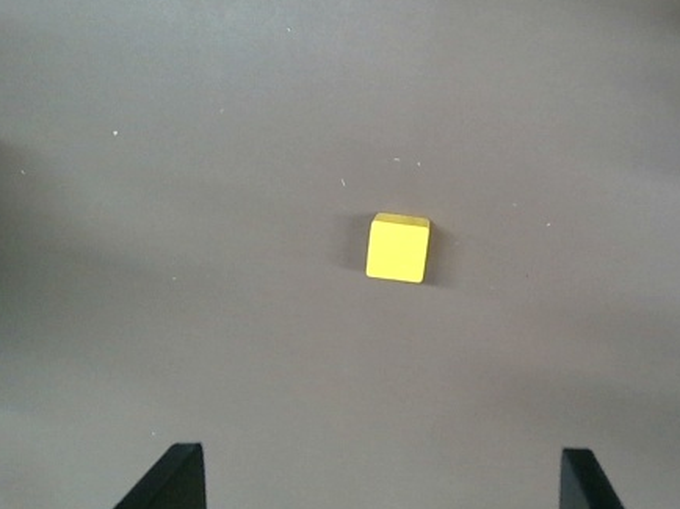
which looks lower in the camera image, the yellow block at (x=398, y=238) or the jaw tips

In the camera image, the jaw tips appear lower than the yellow block at (x=398, y=238).

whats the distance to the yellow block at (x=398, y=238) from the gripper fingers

0.365 meters from the fingertips.

